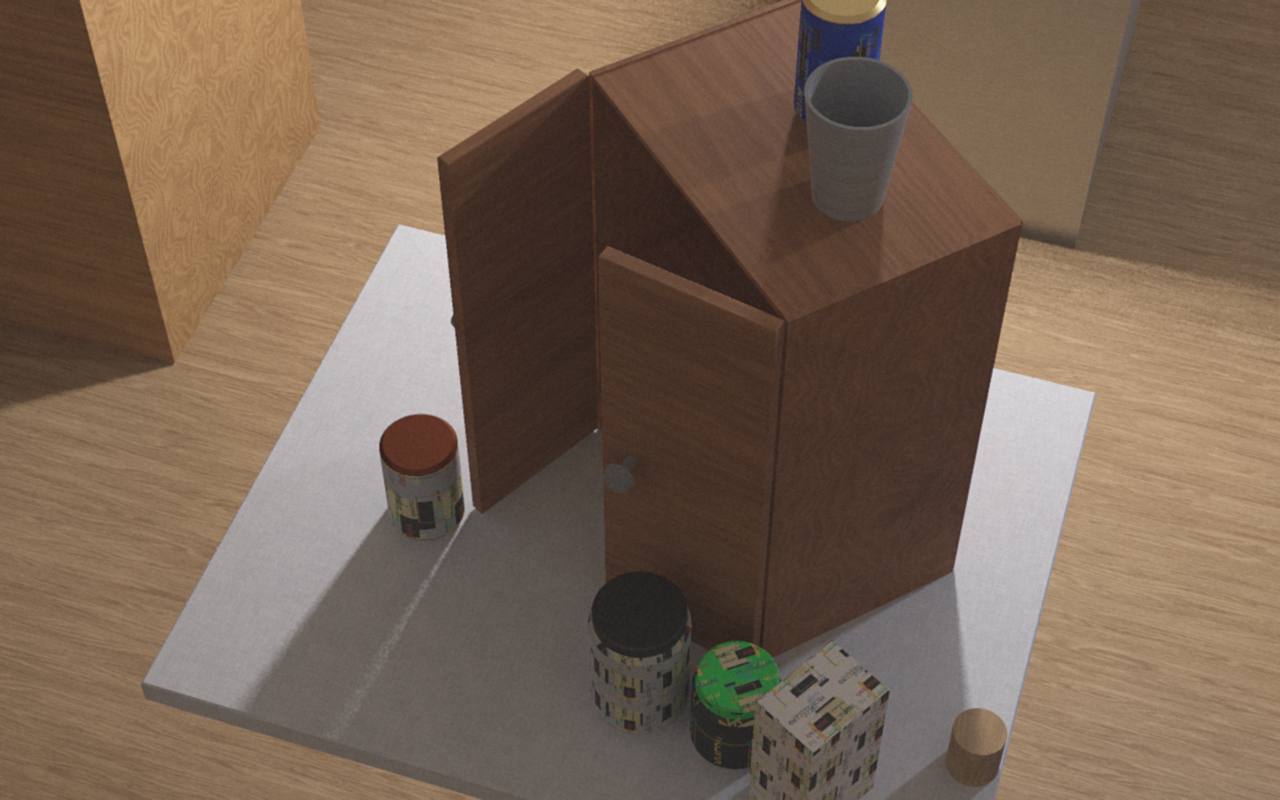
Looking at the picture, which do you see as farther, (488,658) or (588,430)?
(588,430)

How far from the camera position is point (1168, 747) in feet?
8.533

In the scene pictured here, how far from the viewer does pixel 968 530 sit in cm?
204.0

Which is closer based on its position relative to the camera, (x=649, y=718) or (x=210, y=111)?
(x=649, y=718)

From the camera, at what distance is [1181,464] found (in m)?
2.882

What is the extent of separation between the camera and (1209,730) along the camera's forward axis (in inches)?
103.00

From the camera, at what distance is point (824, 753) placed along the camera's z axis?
1.717 meters

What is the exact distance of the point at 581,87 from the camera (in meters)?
1.758

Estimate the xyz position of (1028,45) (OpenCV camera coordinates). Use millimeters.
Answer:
(531, -484, 2883)

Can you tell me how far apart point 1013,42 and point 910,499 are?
1.204 m

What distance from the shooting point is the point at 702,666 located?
1.826 metres

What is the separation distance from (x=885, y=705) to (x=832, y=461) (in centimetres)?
20.7

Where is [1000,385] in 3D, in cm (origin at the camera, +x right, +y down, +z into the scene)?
(36.8, -1.5, 215.6)

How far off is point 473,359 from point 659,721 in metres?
0.362

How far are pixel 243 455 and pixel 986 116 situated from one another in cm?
114.7

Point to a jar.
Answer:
(639, 652)

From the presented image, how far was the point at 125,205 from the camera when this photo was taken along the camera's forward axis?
108.52 inches

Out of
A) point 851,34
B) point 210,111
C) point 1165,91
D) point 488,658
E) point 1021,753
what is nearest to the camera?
point 851,34
